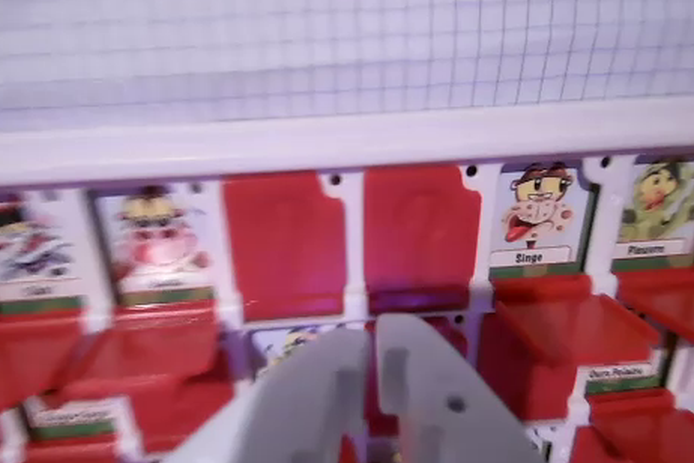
1. In the real world, how wide is the red flap board at (x=287, y=227), in centimeters?
I'd estimate 2.6 centimetres.
